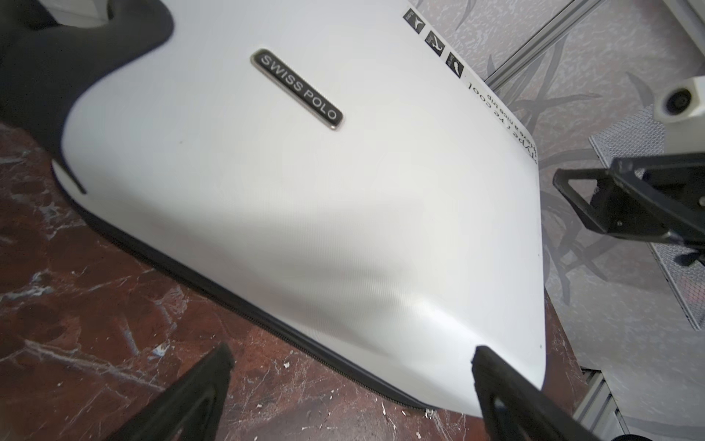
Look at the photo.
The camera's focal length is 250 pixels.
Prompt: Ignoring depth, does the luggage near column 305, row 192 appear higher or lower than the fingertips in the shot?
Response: higher

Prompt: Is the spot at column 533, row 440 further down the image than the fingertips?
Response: yes

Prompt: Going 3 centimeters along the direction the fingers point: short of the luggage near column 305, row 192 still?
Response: yes

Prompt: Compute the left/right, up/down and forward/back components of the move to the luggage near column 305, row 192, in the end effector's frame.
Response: left by 2.2 centimeters, up by 4.3 centimeters, forward by 5.8 centimeters

